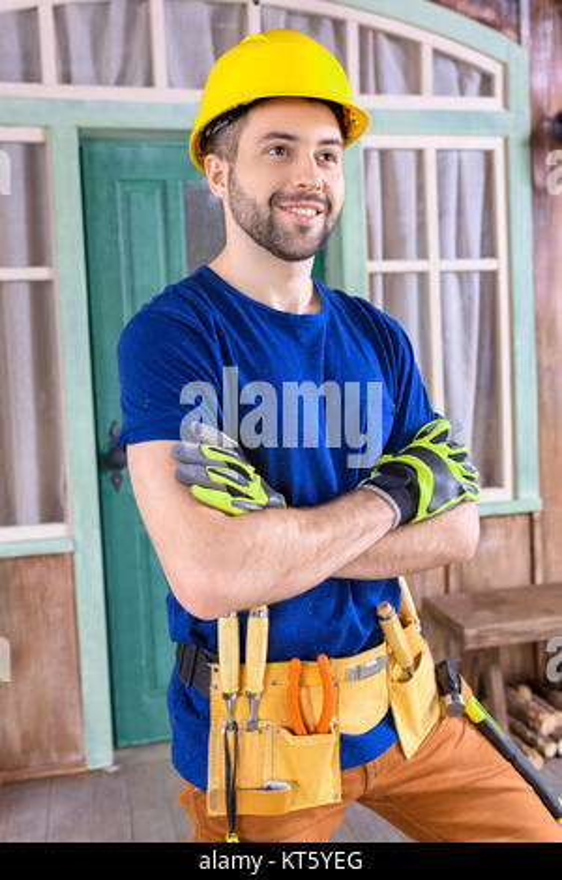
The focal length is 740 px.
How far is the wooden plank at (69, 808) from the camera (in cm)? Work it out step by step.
Endpoints: (71, 776), (68, 841)
True span ≈ 25.3 cm
Span in pixels = sqrt((71 - 68)^2 + (841 - 776)^2) = 65 px
Distance = focal length * true span / span in pixels = 740 * 25.3 / 65 = 288.0 cm
